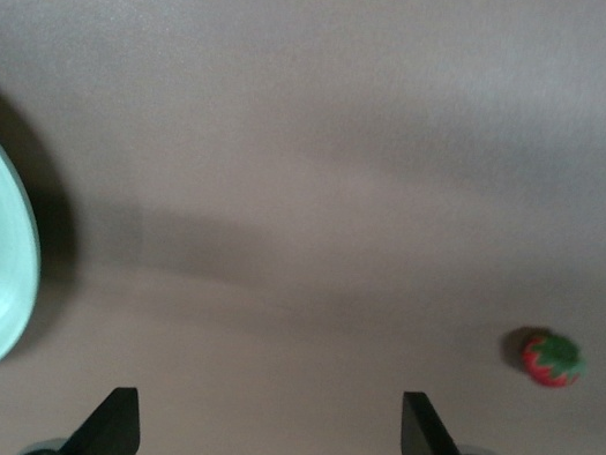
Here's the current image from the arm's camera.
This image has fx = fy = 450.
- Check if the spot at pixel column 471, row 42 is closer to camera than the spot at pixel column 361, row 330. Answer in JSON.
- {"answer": true}
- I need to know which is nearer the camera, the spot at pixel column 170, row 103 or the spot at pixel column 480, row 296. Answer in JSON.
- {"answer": "spot at pixel column 170, row 103"}
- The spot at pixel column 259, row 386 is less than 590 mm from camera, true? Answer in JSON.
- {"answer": true}
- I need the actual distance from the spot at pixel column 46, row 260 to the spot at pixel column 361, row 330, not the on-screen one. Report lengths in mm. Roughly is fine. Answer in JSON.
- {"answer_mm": 189}
